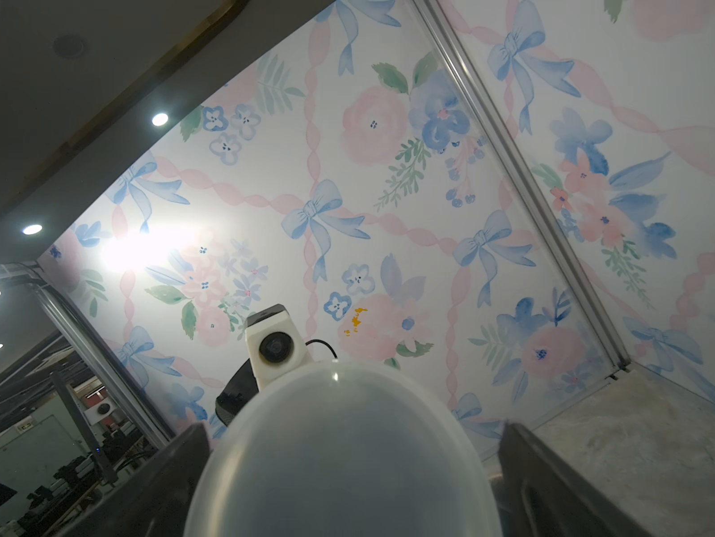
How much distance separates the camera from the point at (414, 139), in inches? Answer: Approximately 25.0 inches.
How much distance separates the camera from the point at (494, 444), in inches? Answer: Approximately 28.8 inches.
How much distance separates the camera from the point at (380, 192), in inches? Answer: Approximately 25.4 inches.
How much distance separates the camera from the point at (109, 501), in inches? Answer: Approximately 2.6 inches.
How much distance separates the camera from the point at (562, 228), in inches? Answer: Approximately 24.6 inches.
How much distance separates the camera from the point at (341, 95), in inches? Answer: Approximately 24.2 inches.
